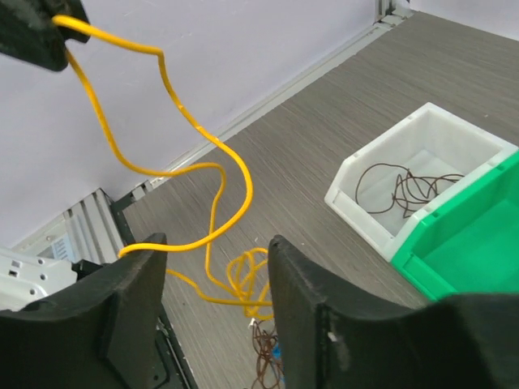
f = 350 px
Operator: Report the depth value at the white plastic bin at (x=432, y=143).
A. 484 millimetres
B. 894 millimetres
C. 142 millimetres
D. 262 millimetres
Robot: A. 484 millimetres
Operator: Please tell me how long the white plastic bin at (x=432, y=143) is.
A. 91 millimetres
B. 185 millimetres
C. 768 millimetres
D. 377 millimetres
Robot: B. 185 millimetres
